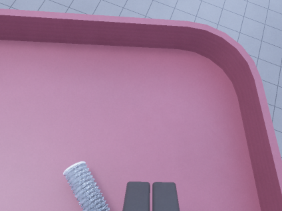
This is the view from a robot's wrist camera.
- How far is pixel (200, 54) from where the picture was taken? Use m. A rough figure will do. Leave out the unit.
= 0.21
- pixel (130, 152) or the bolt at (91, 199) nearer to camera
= bolt at (91, 199)
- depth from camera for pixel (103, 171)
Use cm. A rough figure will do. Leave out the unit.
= 16
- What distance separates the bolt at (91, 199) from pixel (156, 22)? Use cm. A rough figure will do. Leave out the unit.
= 10
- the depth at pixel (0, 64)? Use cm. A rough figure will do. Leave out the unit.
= 18
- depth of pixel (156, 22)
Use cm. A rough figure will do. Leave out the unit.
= 19
